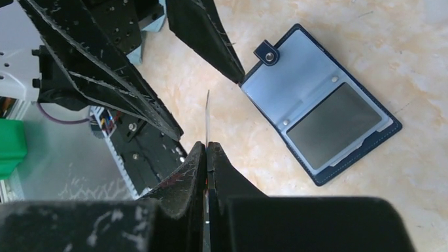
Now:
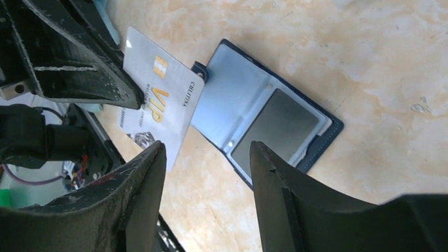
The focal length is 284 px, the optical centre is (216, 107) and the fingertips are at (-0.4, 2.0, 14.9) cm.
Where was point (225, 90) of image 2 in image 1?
[290, 72]
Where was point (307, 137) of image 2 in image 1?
[366, 131]
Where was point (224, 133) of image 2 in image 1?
[281, 112]
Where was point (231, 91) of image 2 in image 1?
[296, 76]
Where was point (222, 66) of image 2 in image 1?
[292, 50]
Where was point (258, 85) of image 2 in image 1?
[325, 75]
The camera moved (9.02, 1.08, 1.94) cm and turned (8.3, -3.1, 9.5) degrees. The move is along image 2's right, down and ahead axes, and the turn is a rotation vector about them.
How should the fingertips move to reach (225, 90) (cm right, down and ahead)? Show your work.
Match in image 1: (290, 72)
Lens distortion: small
Without the rotation = (290, 72) rotated by (-8.3, 3.1, -9.5) degrees = (302, 100)
Disparity in x = 302 − 225 = 77 px
Pixels from centre = 302 − 216 = 86 px
Depth = (focal length × move right − pixels from centre × move ahead) / disparity = (284 × 9.02 − 86 × 1.94) / 77 = (2561.68 − 166.84) / 77 = 2394.84 / 77 = 31.1 cm
Right of the camera = (x − centre x) × depth / focal length = (225 − 216) × 31.1 / 284 = 1.0 cm
Down from the camera = (y − centre y) × depth / focal length = (90 − 107) × 31.1 / 284 = -1.9 cm
From the fingertips = (right, down, depth) − fingertips = (1.0, -1.9, 31.1) − (-0.4, 2.0, 14.9) = (1.4, -3.9, 16.2) cm
Between the fingers? no
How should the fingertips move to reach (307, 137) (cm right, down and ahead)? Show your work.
Match in image 1: (366, 131)
Lens distortion: small
Without the rotation = (366, 131) rotated by (-8.3, 3.1, -9.5) degrees = (394, 147)
Disparity in x = 394 − 307 = 87 px
Pixels from centre = 394 − 216 = 178 px
Depth = (focal length × move right − pixels from centre × move ahead) / disparity = (284 × 9.02 − 178 × 1.94) / 87 = (2561.68 − 345.32) / 87 = 2216.36 / 87 = 25.5 cm
Right of the camera = (x − centre x) × depth / focal length = (307 − 216) × 25.5 / 284 = 8.2 cm
Down from the camera = (y − centre y) × depth / focal length = (137 − 107) × 25.5 / 284 = 2.7 cm
From the fingertips = (right, down, depth) − fingertips = (8.2, 2.7, 25.5) − (-0.4, 2.0, 14.9) = (8.6, 0.7, 10.6) cm
Between the fingers? no
